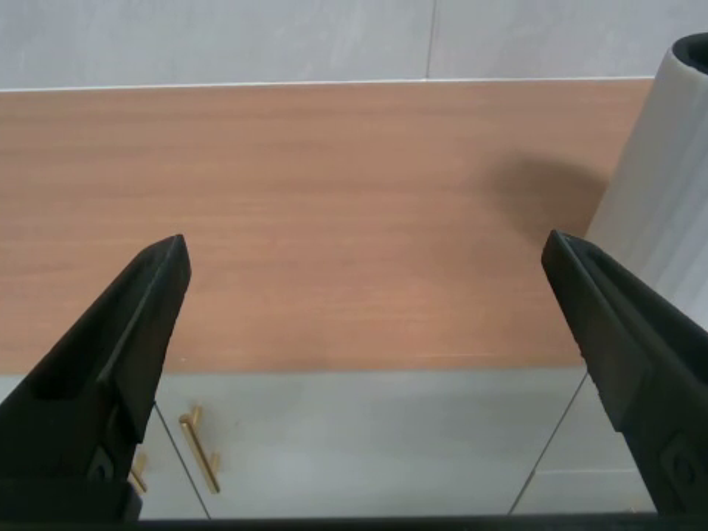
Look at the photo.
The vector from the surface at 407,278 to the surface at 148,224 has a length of 26.8 cm.
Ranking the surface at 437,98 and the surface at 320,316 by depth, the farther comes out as the surface at 437,98.
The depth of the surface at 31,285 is 40.8 cm.
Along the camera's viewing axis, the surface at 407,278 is 42.7 cm out.
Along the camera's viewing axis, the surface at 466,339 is 37.5 cm out.
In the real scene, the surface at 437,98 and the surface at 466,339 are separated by 49.5 cm, point to point.
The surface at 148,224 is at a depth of 48.0 cm.
